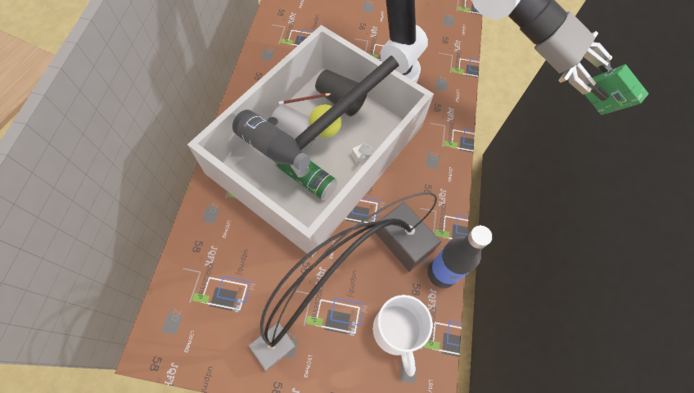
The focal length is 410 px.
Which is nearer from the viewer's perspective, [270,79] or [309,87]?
[270,79]

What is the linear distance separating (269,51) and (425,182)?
517 mm

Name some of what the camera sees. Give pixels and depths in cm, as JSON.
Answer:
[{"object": "box", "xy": [618, 90], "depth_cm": 68.1}, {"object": "cup", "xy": [337, 88], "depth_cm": 87.4}, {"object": "bottle", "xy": [269, 140], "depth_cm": 73.8}, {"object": "mug", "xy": [403, 328], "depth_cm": 75.8}]

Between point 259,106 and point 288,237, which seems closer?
point 288,237

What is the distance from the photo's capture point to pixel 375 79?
2.493 feet

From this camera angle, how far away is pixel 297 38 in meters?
1.050

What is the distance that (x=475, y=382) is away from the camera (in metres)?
1.517

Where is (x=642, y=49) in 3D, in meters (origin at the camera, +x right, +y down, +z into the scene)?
(0.637, -0.316, 0.876)

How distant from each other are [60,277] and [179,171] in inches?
16.68

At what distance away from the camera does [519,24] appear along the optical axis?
67.6 centimetres

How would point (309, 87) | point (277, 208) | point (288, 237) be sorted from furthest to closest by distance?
point (309, 87) > point (288, 237) > point (277, 208)

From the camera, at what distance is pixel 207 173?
0.864m

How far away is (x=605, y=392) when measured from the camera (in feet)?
2.599

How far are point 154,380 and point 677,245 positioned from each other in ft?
3.025

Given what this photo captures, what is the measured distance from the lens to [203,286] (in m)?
0.781

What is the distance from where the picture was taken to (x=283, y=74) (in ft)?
2.882

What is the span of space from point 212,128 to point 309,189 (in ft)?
0.735

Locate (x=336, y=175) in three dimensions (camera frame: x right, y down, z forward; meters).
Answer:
(-0.022, -0.045, 0.887)
